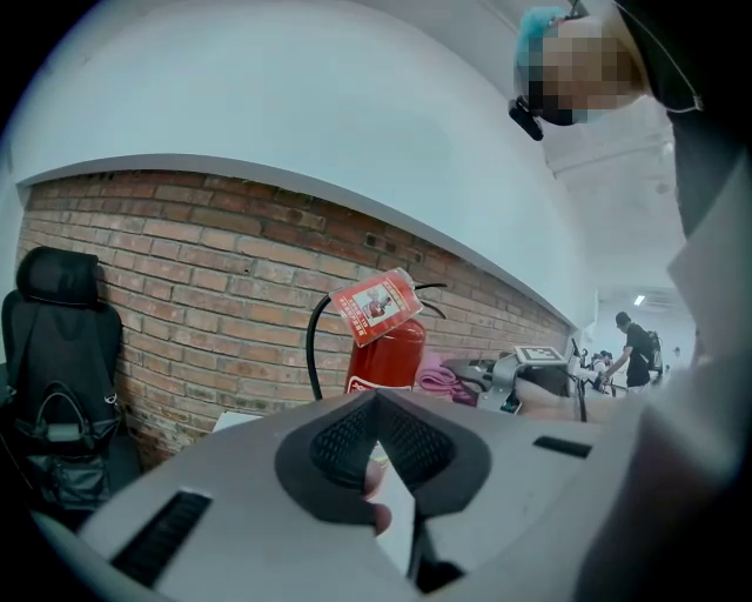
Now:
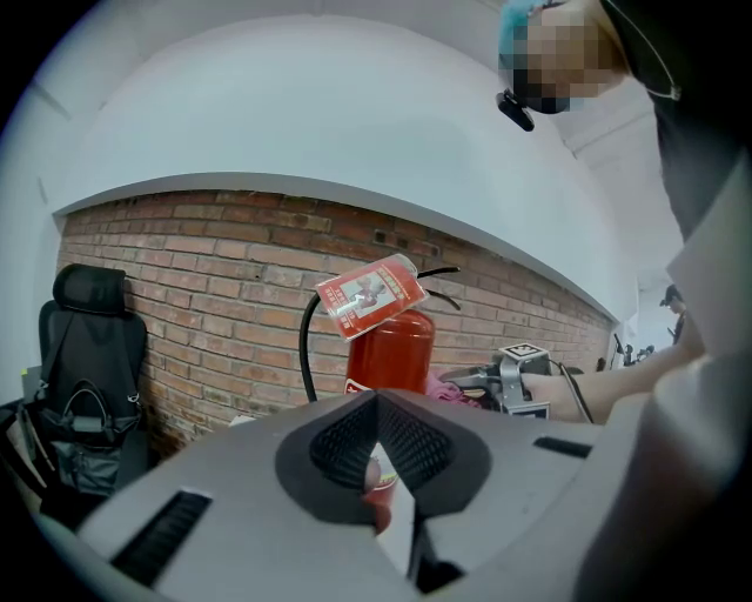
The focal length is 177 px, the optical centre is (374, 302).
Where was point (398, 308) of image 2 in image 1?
[401, 319]
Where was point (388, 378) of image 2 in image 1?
[385, 377]
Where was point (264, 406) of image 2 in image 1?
[251, 401]
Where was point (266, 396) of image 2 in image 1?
[253, 392]
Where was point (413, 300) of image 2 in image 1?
[412, 311]
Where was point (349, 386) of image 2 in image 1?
[351, 385]
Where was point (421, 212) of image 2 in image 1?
[412, 223]
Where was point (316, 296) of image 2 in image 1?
[325, 302]
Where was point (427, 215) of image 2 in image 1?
[417, 226]
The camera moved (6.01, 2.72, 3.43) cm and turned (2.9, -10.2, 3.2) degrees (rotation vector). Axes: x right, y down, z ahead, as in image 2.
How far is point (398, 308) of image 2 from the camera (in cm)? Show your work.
Match in image 1: (401, 319)
Lens distortion: small
Corrected for the turn = (401, 319) rotated by (-2.9, 10.2, -3.2) degrees = (436, 327)
Parallax in x = 436 - 398 = 38 px
Pixels from centre = 436 - 374 = 62 px
Depth = (focal length * move right - pixels from centre * move ahead) / parallax = (177 * 6.01 - 62 * 3.43) / 38 = (1063.77 - 212.66) / 38 = 851.11 / 38 = 22.4 cm
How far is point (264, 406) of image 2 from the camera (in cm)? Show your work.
Match in image 1: (251, 401)
Lens distortion: too large to triangulate
Depth: about 45.8 cm
